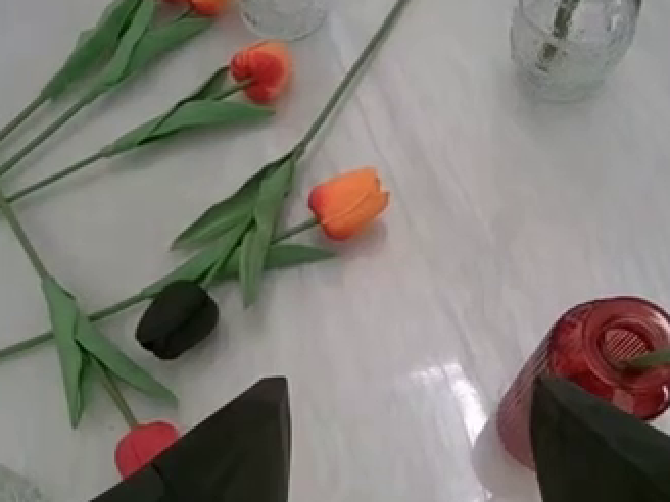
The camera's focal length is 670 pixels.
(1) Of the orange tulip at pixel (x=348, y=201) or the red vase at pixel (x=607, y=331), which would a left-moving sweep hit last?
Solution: the orange tulip
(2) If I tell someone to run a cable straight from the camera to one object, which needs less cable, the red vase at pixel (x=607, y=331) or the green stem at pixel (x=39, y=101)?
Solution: the red vase
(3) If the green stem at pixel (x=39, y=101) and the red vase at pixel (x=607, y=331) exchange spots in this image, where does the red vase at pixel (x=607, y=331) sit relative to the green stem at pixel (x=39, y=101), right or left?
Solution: left
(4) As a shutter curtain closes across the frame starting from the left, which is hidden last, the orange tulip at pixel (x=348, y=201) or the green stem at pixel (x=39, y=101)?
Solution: the orange tulip
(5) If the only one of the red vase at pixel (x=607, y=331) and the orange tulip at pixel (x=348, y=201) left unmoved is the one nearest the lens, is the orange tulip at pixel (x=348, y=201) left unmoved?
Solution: no
